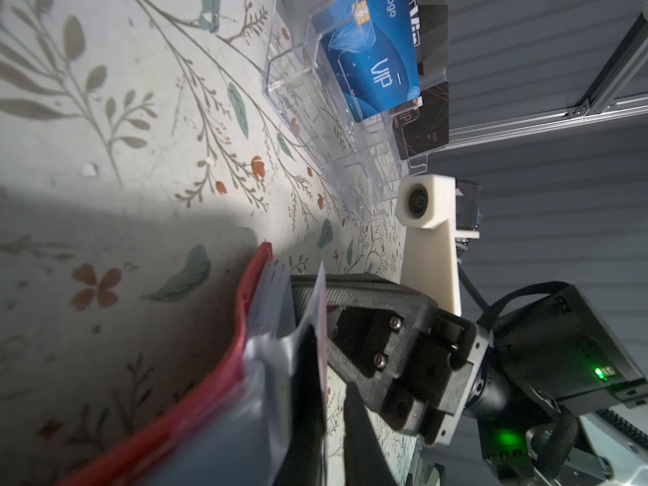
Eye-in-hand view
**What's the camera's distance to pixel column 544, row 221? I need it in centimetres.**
66.4 cm.

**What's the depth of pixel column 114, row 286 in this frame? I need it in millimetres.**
Depth: 81 mm.

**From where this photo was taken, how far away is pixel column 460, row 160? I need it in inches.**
It's about 30.5 in away.

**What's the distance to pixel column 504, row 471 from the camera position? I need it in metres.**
About 0.197 m.

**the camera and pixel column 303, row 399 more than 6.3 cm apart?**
Yes

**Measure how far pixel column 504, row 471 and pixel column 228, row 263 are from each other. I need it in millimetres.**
Close to 242 mm.

